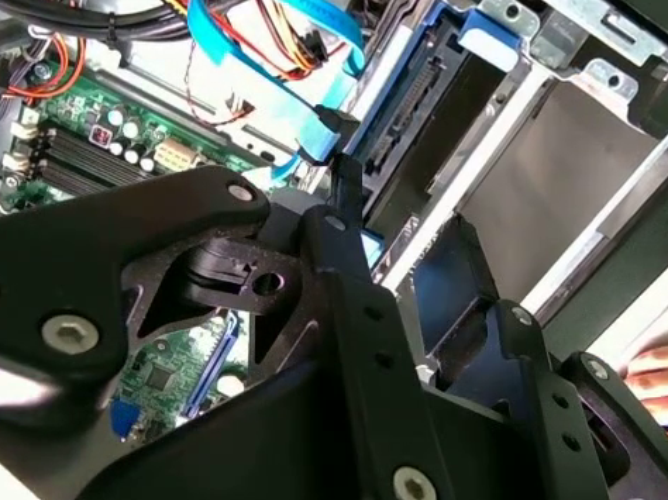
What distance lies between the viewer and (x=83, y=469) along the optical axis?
0.214 feet

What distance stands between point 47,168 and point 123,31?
0.111 m

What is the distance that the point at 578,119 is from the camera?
0.789 ft

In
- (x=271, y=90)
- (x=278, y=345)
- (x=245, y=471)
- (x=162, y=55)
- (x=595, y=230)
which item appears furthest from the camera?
(x=162, y=55)

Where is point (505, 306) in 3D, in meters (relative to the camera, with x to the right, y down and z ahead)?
(0.039, 0.013, 0.124)

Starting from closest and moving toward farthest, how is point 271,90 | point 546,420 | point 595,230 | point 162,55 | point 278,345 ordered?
point 546,420
point 278,345
point 271,90
point 595,230
point 162,55

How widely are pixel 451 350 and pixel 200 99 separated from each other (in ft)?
0.784

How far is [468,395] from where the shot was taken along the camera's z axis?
114mm

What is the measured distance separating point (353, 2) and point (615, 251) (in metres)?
0.177

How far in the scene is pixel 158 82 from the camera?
0.313 m

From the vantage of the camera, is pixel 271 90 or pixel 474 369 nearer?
pixel 474 369

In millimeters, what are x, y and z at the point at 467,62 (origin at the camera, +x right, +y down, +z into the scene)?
(38, -54, 159)

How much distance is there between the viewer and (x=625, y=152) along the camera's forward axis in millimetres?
175

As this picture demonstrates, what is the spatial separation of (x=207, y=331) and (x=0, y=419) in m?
0.327

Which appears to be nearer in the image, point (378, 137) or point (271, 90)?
point (271, 90)

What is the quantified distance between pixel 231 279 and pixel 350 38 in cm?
12.9

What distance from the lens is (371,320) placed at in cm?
8.9

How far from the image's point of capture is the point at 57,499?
0.202ft

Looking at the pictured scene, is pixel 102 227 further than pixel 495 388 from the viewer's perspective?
No

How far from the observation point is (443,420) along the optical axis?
0.280ft

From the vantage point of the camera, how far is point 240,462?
0.066 m

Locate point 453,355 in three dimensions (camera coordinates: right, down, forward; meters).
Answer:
(0.027, 0.024, 0.126)

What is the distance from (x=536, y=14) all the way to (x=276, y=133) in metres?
0.194
